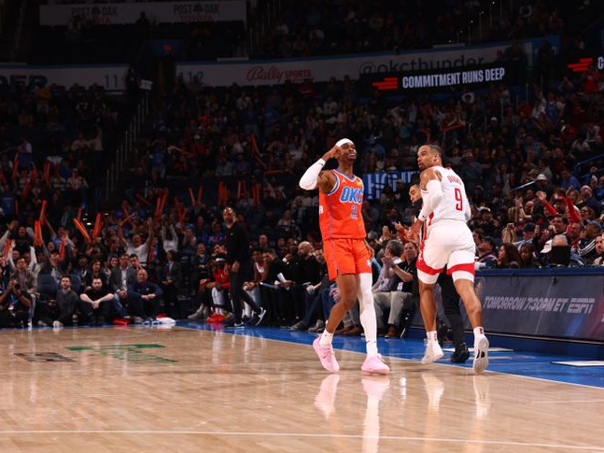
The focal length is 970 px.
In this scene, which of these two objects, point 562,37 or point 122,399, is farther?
point 562,37

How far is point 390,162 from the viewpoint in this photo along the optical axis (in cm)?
2632

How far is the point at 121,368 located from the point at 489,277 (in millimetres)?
5524

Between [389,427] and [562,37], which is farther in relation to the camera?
[562,37]

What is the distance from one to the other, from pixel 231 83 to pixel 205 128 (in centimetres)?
320

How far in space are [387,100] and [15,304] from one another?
13.8m

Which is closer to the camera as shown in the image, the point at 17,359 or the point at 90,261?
the point at 17,359

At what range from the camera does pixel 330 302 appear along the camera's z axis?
1724 centimetres

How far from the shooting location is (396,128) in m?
28.1

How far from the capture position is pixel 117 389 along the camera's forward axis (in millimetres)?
8849

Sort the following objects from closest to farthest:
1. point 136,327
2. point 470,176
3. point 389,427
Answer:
point 389,427, point 136,327, point 470,176

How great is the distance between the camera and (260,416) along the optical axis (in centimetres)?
709

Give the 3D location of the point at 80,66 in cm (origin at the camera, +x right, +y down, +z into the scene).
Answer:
(-770, -556, 3391)

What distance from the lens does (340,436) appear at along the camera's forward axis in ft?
20.1

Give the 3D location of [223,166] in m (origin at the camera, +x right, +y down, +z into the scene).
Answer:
(-2.32, -1.77, 28.87)

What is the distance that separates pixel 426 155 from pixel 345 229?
1204 millimetres

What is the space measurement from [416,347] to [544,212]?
4.74m

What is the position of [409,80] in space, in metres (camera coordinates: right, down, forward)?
(3.25, -4.41, 29.41)

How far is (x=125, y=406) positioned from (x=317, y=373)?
2.91m

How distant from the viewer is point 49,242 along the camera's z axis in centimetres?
2538

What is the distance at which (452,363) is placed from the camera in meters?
11.0

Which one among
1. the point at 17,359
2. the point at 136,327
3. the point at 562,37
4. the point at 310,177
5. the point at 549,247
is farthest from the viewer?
the point at 562,37

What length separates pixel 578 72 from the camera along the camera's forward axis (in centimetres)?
2608
